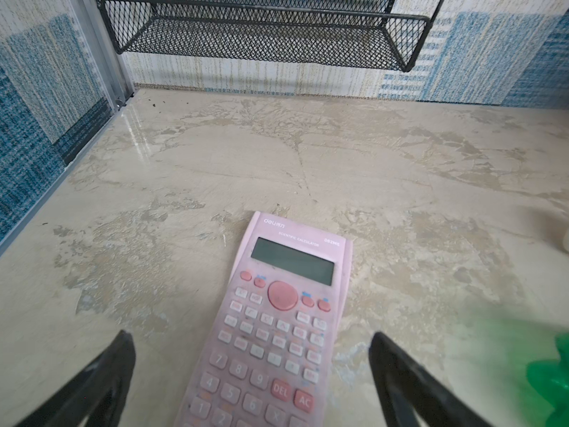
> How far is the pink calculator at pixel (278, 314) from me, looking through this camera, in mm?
Around 159 mm.
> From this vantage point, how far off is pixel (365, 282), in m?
Around 0.199 m.
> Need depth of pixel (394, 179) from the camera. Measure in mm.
278 mm.
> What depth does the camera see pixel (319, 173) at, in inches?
Maybe 10.7 in.
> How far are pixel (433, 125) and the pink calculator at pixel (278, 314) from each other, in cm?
Straight line: 33.5 cm.
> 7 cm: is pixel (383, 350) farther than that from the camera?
Yes
